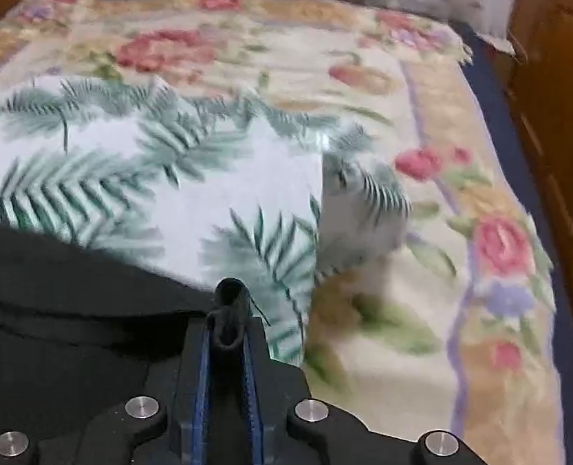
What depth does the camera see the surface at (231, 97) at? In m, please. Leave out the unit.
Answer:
0.778
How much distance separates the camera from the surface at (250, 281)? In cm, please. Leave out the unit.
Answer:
19.3
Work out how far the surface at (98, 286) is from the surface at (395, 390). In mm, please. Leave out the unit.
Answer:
359
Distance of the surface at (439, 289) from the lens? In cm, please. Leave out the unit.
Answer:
51.4
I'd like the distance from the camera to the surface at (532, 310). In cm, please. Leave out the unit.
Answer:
50.7
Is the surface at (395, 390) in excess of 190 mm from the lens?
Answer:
yes
